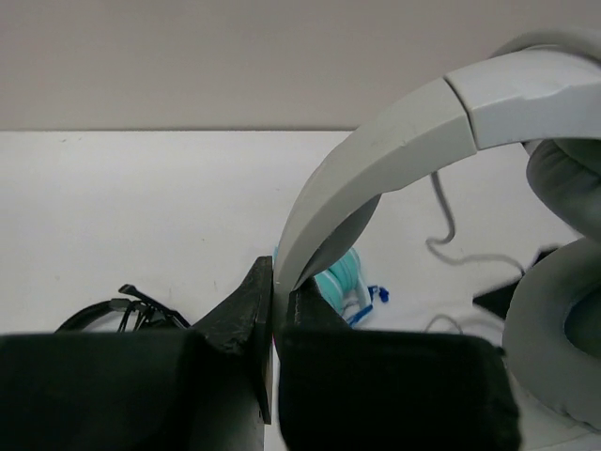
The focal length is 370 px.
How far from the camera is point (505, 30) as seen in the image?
622mm

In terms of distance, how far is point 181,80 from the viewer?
60.0 cm

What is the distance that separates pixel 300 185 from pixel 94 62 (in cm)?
37.5

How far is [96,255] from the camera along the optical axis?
0.54m

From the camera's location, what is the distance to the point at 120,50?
1.764 feet

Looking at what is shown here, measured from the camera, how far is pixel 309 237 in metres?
0.10

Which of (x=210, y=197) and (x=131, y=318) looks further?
(x=210, y=197)

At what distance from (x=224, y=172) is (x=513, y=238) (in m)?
0.56

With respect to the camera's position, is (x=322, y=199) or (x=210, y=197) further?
(x=210, y=197)

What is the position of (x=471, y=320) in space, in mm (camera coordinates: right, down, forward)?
(277, 149, 594)

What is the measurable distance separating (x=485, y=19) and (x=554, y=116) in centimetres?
66.4

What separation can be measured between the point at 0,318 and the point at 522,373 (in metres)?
0.57

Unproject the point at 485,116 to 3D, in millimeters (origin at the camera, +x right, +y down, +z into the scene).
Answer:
(39, -23, 76)

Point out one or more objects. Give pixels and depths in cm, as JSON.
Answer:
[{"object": "grey earcup", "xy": [563, 319], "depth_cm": 16.1}]

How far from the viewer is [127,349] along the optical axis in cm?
3.3

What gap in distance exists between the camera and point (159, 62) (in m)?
0.57

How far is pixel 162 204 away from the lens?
599 millimetres

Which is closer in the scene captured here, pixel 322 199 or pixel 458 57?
pixel 322 199
